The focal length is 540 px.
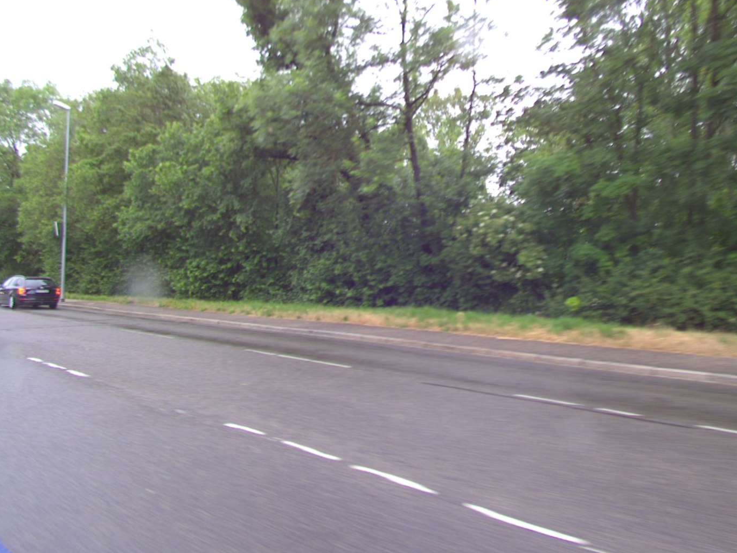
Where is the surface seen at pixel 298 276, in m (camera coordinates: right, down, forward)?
(-2.86, -0.01, 22.19)

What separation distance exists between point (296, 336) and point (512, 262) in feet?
21.2

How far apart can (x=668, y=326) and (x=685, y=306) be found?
1.90 feet

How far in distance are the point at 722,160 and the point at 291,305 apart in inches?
618

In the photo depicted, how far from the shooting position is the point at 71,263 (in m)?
37.0

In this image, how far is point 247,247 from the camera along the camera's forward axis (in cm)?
2339

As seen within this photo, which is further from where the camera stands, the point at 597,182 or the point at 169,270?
the point at 169,270

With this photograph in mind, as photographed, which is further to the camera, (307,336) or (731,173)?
(307,336)

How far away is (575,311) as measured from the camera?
1394cm

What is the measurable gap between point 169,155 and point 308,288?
11747 millimetres

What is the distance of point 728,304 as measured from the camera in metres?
11.8

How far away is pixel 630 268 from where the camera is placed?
43.1 ft

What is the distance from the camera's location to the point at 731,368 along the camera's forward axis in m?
8.55

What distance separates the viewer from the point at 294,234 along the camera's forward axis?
21.9 metres

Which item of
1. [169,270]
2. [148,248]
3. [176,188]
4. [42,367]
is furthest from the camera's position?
[148,248]

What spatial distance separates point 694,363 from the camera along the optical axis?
919cm

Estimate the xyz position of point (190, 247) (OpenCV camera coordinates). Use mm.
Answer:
(-8204, -1300, 25255)

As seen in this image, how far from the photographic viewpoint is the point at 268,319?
19.0 m

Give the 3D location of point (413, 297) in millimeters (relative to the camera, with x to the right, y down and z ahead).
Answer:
(1529, 675, 18133)

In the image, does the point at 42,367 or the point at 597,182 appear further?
the point at 597,182

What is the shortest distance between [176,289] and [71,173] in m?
11.8

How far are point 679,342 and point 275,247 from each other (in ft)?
50.2

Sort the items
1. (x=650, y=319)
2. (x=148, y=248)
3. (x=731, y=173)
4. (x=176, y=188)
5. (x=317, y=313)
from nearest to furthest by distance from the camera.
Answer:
(x=731, y=173) → (x=650, y=319) → (x=317, y=313) → (x=176, y=188) → (x=148, y=248)
